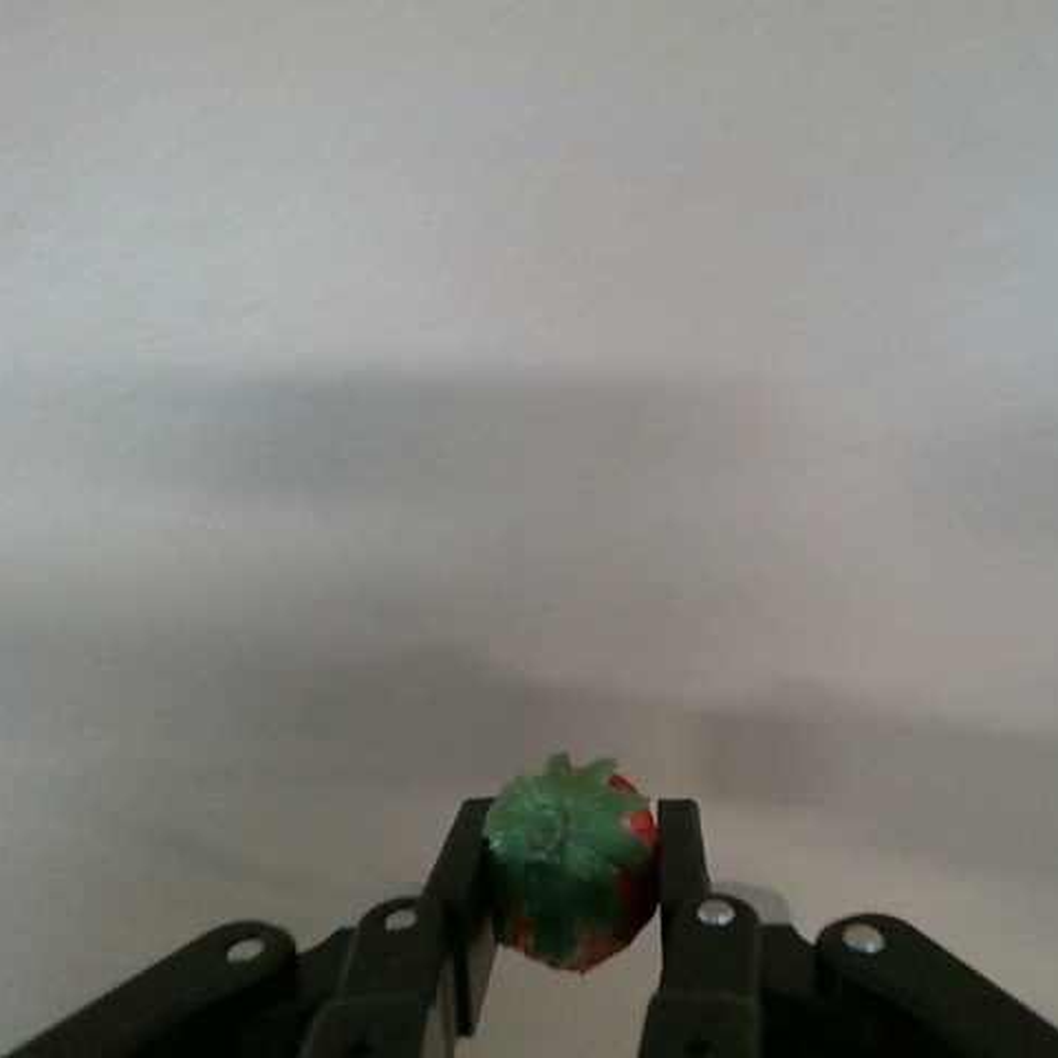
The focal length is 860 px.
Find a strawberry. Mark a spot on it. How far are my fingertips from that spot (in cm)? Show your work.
Where the fingertips would meet: pixel (579, 843), depth ≈ 16.4 cm
Strawberry: pixel (569, 873), depth ≈ 13.4 cm
Ahead = object depth − fingertip depth = 13.4 − 16.4 = -3.0 cm
Right of the fingertips ≈ 0.0 cm
Down from the fingertips ≈ -0.6 cm
Straight-line distance = √(ahead² + right² + down²) = √((-3.0)² + 0.0² + (-0.6)²) = 3.1 cm
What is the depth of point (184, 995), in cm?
10.0
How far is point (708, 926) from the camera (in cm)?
11.3
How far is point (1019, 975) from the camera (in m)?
0.216
